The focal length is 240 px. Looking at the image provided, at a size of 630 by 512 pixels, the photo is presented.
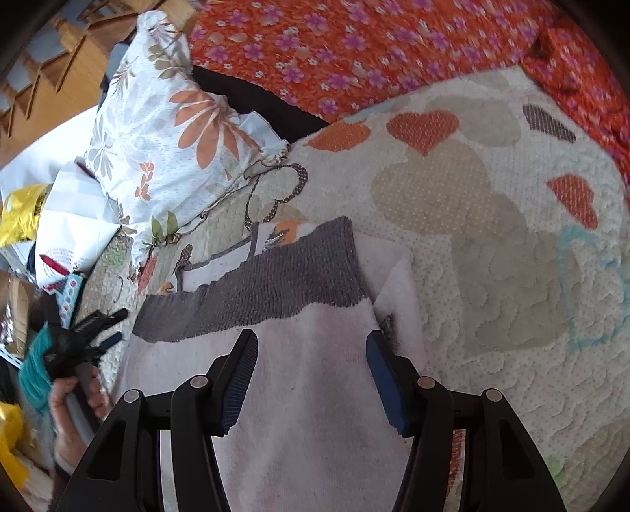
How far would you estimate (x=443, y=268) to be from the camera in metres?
0.156

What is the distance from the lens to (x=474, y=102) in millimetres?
195

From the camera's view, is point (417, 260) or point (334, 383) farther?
point (417, 260)

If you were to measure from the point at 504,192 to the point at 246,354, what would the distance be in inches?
8.72

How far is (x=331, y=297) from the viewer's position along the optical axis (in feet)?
0.522

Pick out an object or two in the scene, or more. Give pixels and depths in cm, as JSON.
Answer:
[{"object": "bed", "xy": [492, 276], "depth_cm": 13.3}, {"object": "garment", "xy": [307, 394], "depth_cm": 12.9}]

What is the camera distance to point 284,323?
16.8cm

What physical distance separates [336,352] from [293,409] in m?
0.045

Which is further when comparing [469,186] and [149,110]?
[149,110]

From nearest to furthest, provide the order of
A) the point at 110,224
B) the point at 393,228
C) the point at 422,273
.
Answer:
the point at 422,273
the point at 393,228
the point at 110,224

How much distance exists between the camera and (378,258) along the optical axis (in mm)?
171

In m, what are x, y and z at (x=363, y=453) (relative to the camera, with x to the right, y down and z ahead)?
(0.027, 0.096, 0.099)

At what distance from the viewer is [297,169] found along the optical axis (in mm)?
293

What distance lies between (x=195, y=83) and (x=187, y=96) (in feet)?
0.122

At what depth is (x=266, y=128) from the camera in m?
0.339

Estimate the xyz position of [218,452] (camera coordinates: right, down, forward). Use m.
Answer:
(-0.074, 0.144, 0.142)

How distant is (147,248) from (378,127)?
51.2cm

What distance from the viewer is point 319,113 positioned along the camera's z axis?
0.352 m
